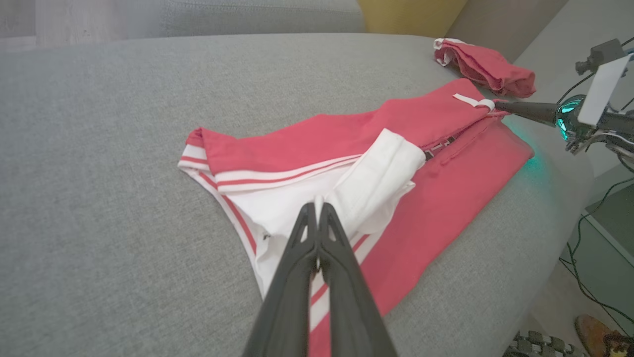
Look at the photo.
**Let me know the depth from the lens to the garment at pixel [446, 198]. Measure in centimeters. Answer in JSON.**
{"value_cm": 23.1}

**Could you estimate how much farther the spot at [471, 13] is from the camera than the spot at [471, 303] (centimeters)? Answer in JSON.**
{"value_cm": 54.5}

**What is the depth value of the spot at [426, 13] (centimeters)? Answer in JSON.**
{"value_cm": 67.9}

